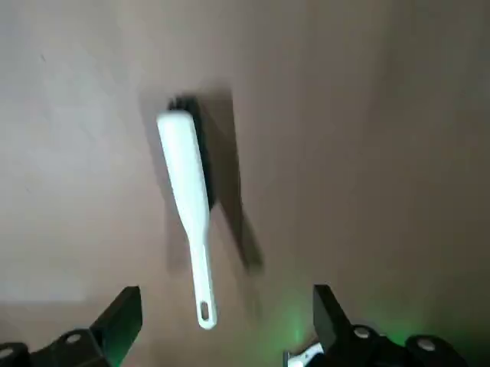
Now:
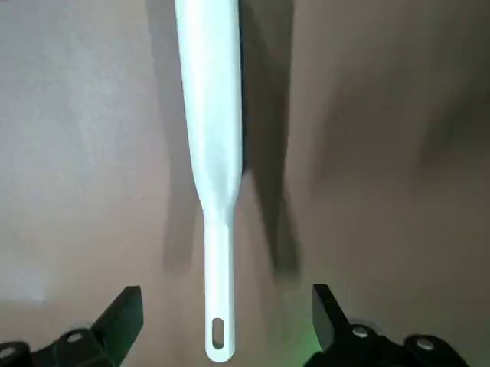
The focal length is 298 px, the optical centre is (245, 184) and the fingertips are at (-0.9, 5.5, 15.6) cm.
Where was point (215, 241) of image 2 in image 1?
[196, 255]
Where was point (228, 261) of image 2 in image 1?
[206, 266]
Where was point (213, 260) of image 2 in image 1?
[196, 267]
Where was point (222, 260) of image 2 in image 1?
[202, 266]
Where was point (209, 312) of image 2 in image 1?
[198, 298]
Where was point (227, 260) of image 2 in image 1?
[205, 266]
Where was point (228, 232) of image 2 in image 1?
[205, 249]
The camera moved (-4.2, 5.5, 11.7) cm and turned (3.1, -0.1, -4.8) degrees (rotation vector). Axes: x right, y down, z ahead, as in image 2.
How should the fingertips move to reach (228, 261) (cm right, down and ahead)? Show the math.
Match in image 1: (206, 266)
Lens distortion: small
With the camera's turn undone = (206, 266) rotated by (-3.1, 0.1, 4.8) degrees = (198, 280)
Disparity in x = 198 - 228 = -30 px
Pixels from centre = 198 - 245 = -47 px
Depth = (focal length × move right - pixels from centre × move ahead) / disparity = (298 × (-4.2) - (-47) × 11.7) / (-30) = (-1251.6 - (-549.9)) / (-30) = -701.7 / (-30) = 23.4 cm
Right of the camera = (x - centre x) × depth / focal length = (228 - 245) × 23.4 / 298 = -1.3 cm
Down from the camera = (y - centre y) × depth / focal length = (261 - 184) × 23.4 / 298 = 6.0 cm
From the fingertips = (right, down, depth) - fingertips = (-1.3, 6.0, 23.4) - (-0.9, 5.5, 15.6) = (-0.4, 0.5, 7.8) cm
Would the fingertips close on that exact spot? no
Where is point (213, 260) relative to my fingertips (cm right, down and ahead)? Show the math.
Match in image 1: (196, 267)
Lens distortion: small
With the camera's turn undone = (196, 267) rotated by (-3.1, 0.1, 4.8) degrees = (188, 280)
Disparity in x = 188 - 213 = -25 px
Pixels from centre = 188 - 245 = -57 px
Depth = (focal length × move right - pixels from centre × move ahead) / disparity = (298 × (-4.2) - (-57) × 11.7) / (-25) = (-1251.6 - (-666.9)) / (-25) = -584.7 / (-25) = 23.4 cm
Right of the camera = (x - centre x) × depth / focal length = (213 - 245) × 23.4 / 298 = -2.5 cm
Down from the camera = (y - centre y) × depth / focal length = (260 - 184) × 23.4 / 298 = 6.0 cm
From the fingertips = (right, down, depth) - fingertips = (-2.5, 6.0, 23.4) - (-0.9, 5.5, 15.6) = (-1.6, 0.5, 7.8) cm
Would the fingertips close on that exact spot? no
